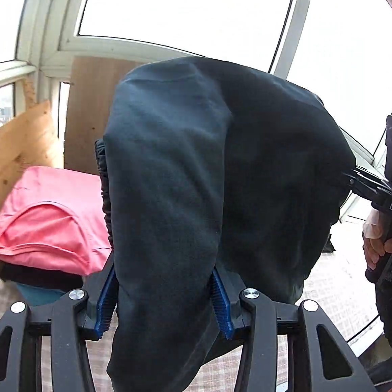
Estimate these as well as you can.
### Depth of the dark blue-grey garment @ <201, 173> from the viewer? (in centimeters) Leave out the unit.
9

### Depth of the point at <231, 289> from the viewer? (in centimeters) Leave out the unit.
8

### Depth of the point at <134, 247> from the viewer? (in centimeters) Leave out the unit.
8

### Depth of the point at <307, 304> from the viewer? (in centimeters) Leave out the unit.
6

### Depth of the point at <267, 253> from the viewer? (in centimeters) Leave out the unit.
13

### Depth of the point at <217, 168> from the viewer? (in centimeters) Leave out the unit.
10

